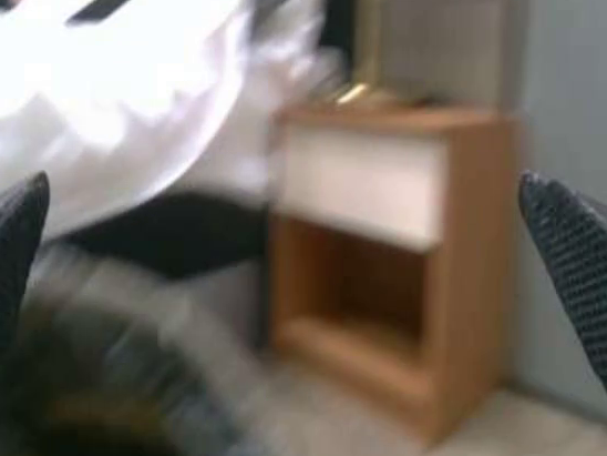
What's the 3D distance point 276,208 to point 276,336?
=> around 0.8 feet
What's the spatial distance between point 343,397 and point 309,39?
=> around 2.1 feet
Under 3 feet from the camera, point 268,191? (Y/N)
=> N
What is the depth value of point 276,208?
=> around 4.1 feet
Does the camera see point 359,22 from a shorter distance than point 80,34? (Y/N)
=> N
